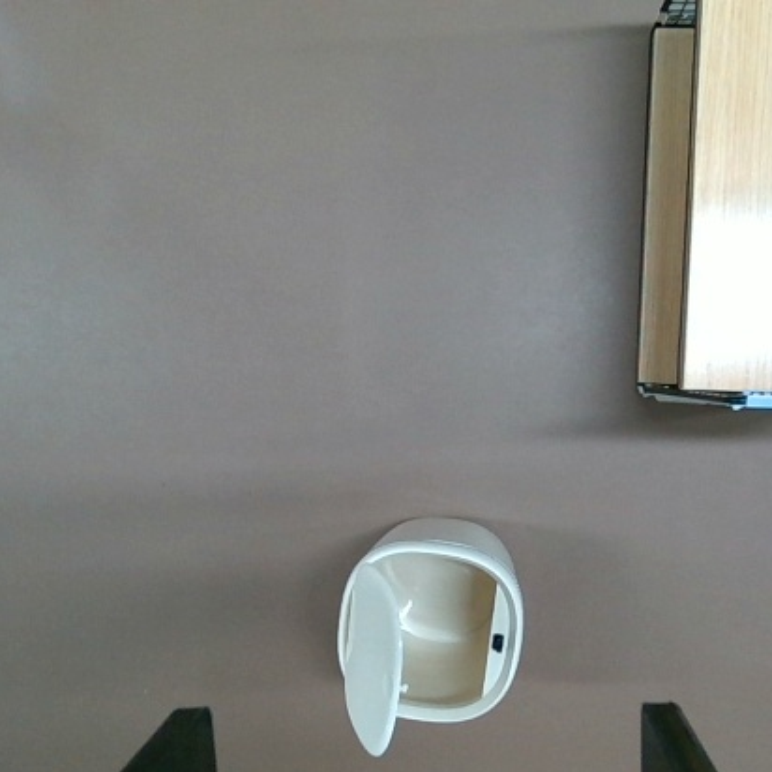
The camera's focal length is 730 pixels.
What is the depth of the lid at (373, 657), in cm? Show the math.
Physical size: about 12.6 cm
Endpoints: (373, 568), (373, 754)
Size in pixels = 754 - 568 = 186 px
Distance = focal length * physical size / size in pixels = 730 * 12.6 / 186 = 49.5 cm
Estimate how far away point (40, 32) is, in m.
0.612
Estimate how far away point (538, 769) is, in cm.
67.5
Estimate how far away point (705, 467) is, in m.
0.641
